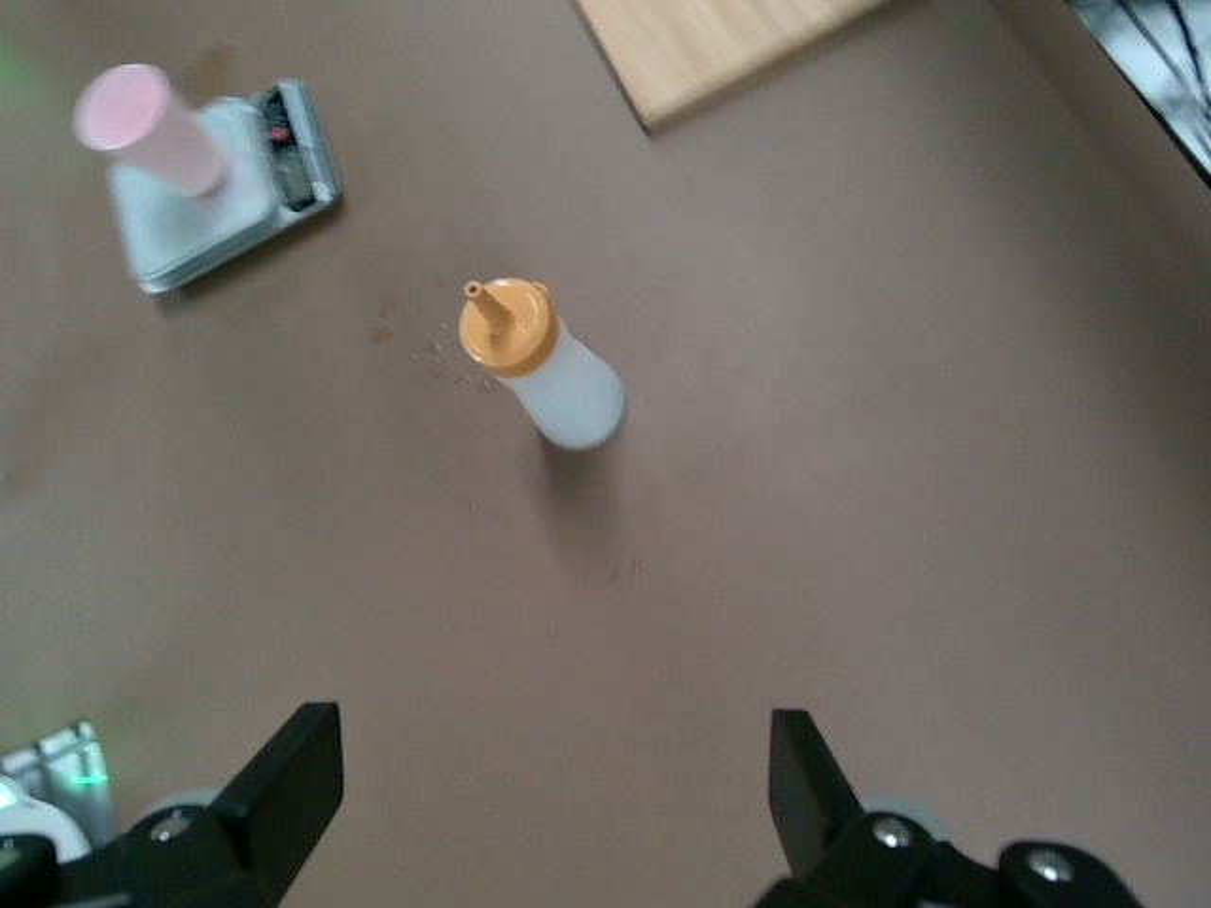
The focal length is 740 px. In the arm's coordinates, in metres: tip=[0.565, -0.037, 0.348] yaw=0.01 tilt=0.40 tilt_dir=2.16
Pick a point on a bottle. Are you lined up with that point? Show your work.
Bottle: at (511, 330)
Spot straight below the gripper: (710, 651)
Error right in the picture ≈ -0.085 m
Error up in the picture ≈ 0.178 m
Picture right, in the arm's axes = (cos(yaw), sin(yaw)) = (cos(0.01), sin(0.01)) = (1.000, 0.010)
Picture up, in the arm's axes = (-sin(yaw), cos(yaw)) = (-0.010, 1.000)
Move = error right * picture right + error up * picture up = -0.085 * (1.000, 0.010) + 0.178 * (-0.010, 1.000) = (-0.087, 0.177) m
New position = tip + move = (0.565, -0.037) + (-0.087, 0.177) = (0.478, 0.140) m
Length of the move = sqrt((-0.087)^2 + 0.177^2) = 0.197 m
Lined up (within 0.02 m)? 0.197 >= 0.02, so no
